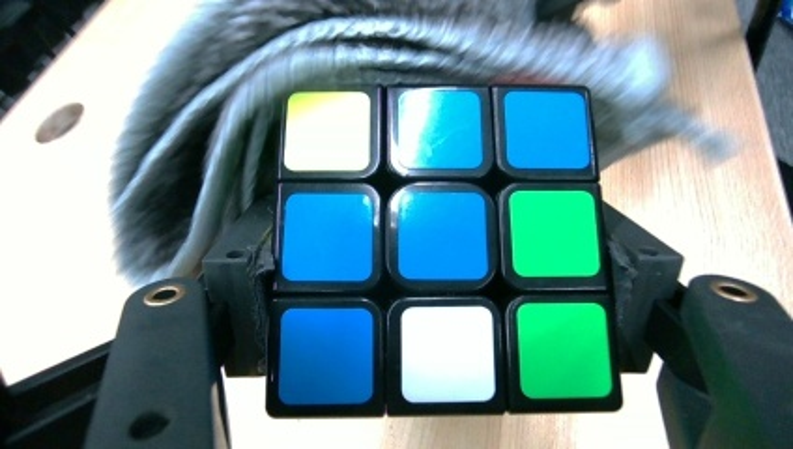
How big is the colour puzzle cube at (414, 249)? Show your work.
Real span ≈ 6.4 cm
Edges: (275, 252), (602, 247)
Span in pixels = √((602 − 275)² + (252 − 247)²) = 327 px
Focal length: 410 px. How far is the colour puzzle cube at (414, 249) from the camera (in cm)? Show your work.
Distance = focal length × real span ÷ span in pixels = 410 × 6.4 ÷ 327 = 8.0 cm
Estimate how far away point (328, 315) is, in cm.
7.7
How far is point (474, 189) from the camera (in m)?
0.082
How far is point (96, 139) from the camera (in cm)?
33.6
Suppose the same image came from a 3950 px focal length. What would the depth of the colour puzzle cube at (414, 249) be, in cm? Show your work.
Distance = focal length × real span ÷ span in pixels = 3950 × 6.4 ÷ 327 = 77.3 cm
